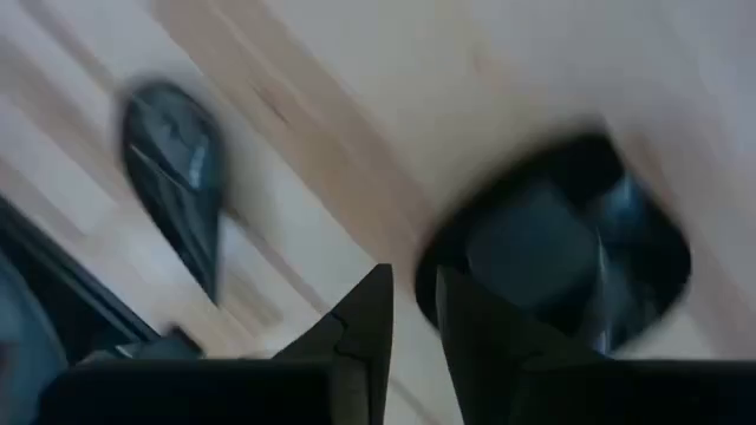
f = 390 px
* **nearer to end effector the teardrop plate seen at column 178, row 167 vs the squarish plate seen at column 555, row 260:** The squarish plate.
